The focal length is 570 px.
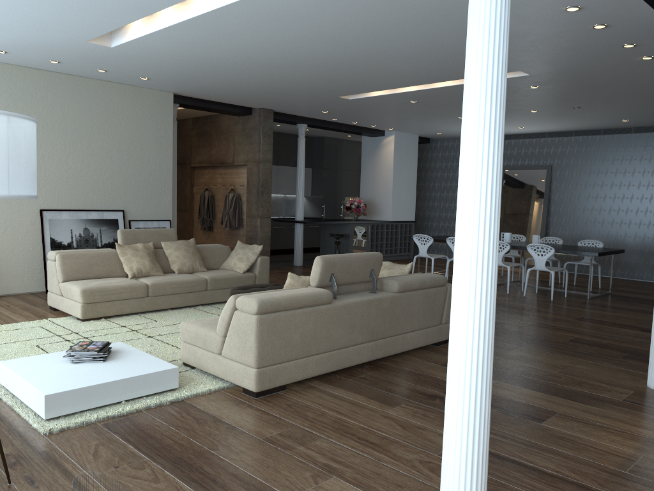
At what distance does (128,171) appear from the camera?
8.52 meters

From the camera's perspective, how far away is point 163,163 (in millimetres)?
8914

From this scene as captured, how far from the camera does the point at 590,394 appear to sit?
14.0 feet

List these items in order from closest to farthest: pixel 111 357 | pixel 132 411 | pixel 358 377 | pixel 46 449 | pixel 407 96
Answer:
pixel 46 449 < pixel 132 411 < pixel 111 357 < pixel 358 377 < pixel 407 96

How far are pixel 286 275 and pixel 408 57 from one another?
496cm

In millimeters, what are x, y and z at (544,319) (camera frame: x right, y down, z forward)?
(2682, 918, 6986)

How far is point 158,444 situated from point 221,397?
0.81m

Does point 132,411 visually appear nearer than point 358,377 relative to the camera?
Yes

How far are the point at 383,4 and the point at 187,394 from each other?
11.1 ft

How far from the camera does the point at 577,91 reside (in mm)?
7884

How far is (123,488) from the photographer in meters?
2.70

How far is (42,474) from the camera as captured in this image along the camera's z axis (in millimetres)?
2805

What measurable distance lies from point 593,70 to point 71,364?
6.26 meters

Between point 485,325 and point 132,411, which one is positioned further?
point 132,411

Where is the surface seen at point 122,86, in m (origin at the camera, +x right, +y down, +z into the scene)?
(-3.02, -2.34, 8.35)

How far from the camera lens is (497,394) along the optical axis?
420 centimetres

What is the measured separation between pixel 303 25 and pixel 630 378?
4199 mm

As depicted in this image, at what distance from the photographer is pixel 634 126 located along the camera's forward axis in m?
11.0

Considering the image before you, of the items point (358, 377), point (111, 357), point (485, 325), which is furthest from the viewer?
point (358, 377)

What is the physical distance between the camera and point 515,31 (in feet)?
17.2

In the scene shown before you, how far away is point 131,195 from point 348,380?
5.52 metres

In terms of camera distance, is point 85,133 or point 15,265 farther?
point 85,133

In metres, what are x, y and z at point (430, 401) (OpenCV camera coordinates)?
(0.73, 1.10, 3.99)
